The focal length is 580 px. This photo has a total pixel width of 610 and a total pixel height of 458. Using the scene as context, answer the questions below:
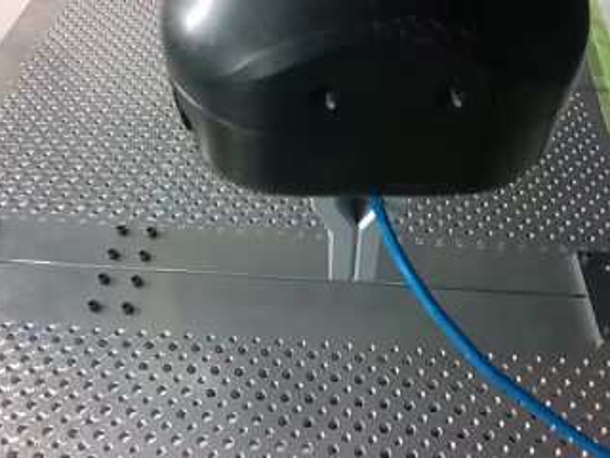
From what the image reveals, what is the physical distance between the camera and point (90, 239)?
0.572m

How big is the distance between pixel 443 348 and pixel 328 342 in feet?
0.323

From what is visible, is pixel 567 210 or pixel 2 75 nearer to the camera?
pixel 567 210

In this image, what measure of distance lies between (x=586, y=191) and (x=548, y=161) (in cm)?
5.5

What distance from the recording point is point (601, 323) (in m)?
0.508

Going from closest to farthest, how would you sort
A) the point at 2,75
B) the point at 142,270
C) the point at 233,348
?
1. the point at 233,348
2. the point at 142,270
3. the point at 2,75

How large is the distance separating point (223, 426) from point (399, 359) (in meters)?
0.155

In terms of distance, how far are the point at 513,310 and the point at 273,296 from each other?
21.8cm

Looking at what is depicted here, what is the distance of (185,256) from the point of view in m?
0.559

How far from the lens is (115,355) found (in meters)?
0.487

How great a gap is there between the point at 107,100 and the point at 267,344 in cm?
40.0

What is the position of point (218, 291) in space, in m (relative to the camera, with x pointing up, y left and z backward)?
(-0.057, 0.080, -0.532)

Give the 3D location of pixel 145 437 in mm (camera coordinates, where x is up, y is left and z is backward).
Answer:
(-160, 122, -442)

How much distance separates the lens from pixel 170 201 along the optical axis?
60.8 cm

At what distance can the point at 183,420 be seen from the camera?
1.480 feet

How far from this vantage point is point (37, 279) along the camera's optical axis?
1.766 feet

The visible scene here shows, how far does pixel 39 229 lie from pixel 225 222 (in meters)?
0.184

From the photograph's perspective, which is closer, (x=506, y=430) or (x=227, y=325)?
(x=506, y=430)

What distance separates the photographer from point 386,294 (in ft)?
1.746

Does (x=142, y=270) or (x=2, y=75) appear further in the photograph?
(x=2, y=75)

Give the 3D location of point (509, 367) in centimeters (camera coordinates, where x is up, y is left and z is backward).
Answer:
(-11.6, -17.2, -48.5)

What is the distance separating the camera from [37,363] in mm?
482

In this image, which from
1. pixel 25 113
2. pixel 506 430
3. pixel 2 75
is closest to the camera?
pixel 506 430
